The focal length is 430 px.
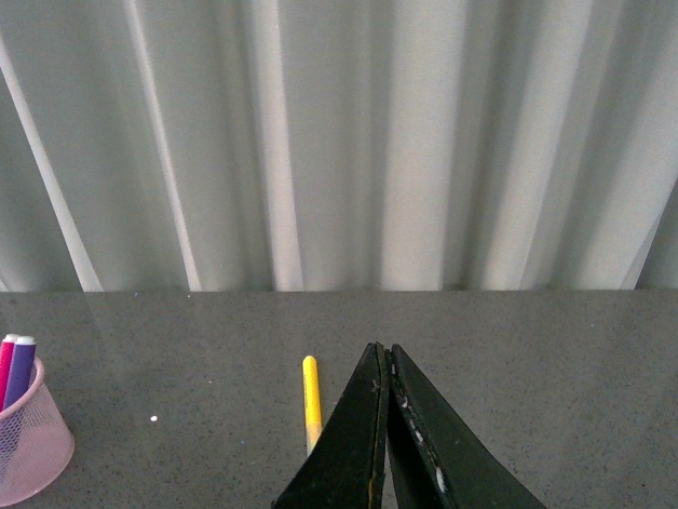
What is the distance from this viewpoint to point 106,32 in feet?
1.633

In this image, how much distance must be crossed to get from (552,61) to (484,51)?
76 millimetres

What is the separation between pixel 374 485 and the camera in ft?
0.201

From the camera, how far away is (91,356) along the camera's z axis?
0.527 meters

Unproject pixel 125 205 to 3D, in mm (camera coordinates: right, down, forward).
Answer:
(-305, -70, 614)

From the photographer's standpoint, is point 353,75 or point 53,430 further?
point 353,75

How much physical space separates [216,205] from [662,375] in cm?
59.0

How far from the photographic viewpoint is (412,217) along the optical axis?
0.586 metres

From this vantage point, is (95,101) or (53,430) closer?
(53,430)

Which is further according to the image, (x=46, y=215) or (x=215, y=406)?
(x=46, y=215)

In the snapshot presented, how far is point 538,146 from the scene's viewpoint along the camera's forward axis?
20.80 inches

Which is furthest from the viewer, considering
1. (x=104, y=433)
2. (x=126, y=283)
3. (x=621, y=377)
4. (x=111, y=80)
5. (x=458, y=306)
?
(x=126, y=283)

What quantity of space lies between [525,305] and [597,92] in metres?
0.290

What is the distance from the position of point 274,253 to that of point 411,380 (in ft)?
1.813

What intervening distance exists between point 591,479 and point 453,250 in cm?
34.2

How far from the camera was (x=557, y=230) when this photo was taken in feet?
2.079

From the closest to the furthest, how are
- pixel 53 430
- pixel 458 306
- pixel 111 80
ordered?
1. pixel 53 430
2. pixel 111 80
3. pixel 458 306

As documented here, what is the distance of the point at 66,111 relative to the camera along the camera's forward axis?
1.717 feet

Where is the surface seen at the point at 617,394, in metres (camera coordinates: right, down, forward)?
(0.302, 0.153, 0.461)

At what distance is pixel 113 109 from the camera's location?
549 mm

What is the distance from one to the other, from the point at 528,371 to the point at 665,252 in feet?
1.090

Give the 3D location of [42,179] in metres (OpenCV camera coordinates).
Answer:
(-0.419, -0.105, 0.604)

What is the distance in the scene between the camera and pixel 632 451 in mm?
402
